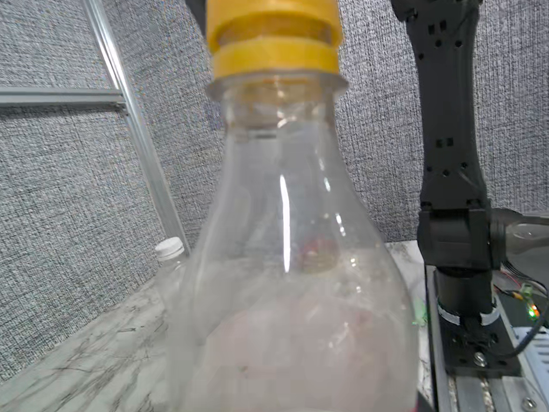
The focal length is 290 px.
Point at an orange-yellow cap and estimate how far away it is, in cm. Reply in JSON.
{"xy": [274, 27], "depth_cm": 5.4}
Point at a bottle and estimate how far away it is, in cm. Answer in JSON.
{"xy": [170, 249], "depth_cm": 43.8}
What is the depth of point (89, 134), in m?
0.703
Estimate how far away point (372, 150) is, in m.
0.647
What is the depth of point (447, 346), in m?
0.333
